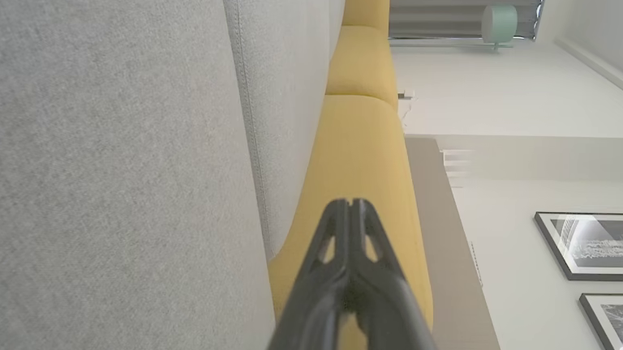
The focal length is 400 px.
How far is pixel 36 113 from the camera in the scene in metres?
0.159

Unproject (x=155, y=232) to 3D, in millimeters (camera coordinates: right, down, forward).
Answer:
(-92, 34, 242)

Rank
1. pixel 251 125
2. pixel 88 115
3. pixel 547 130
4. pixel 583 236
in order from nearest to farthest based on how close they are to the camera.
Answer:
pixel 88 115
pixel 251 125
pixel 583 236
pixel 547 130

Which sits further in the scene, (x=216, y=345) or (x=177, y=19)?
(x=216, y=345)

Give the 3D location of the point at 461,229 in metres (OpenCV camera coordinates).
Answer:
(0.553, 0.202, 1.417)

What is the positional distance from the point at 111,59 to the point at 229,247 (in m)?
0.203

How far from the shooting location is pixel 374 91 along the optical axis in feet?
5.729

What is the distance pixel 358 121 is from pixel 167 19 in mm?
1252

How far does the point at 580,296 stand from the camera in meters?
1.401

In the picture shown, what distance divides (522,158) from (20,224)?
2260 mm

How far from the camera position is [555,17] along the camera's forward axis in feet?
11.203

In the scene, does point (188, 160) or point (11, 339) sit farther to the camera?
point (188, 160)

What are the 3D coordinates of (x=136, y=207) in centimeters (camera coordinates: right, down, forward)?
(-9.5, 1.8, 22.4)

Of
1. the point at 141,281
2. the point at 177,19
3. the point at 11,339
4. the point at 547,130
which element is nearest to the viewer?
the point at 11,339

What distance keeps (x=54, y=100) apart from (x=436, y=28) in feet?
12.761

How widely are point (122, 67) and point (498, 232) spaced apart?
1.853 m

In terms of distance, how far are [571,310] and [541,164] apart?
0.927 m

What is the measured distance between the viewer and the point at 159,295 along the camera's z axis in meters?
0.247

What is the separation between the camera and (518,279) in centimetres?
151.0

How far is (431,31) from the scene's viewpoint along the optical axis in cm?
360.5

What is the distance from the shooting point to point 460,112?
2.250 m

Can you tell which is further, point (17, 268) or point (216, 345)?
point (216, 345)

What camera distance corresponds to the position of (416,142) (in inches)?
78.97
